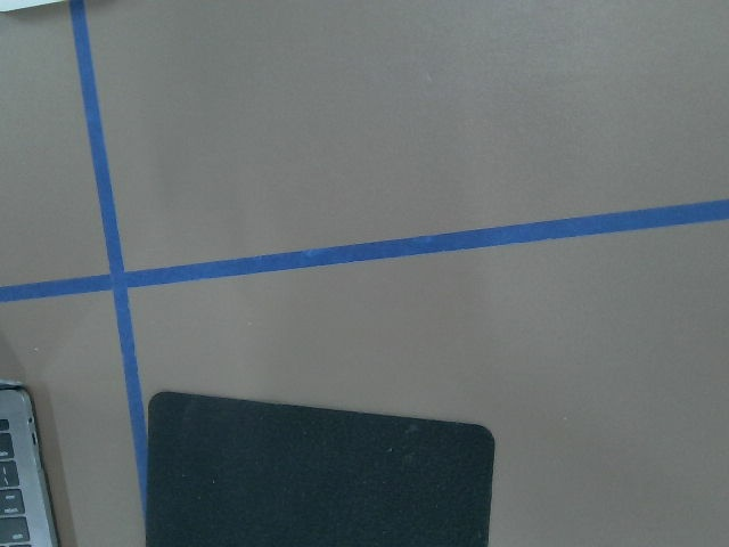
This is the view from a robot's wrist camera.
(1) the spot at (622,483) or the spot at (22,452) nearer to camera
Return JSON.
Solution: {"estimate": "spot at (622,483)"}
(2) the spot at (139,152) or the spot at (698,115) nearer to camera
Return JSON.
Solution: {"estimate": "spot at (698,115)"}
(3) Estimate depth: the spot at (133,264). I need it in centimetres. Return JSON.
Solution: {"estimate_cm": 32.3}
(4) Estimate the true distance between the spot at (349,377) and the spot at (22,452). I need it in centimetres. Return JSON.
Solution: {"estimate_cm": 22.1}
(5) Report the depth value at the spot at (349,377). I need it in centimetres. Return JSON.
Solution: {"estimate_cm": 30.4}
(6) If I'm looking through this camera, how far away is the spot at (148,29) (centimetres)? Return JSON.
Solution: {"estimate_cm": 31.0}
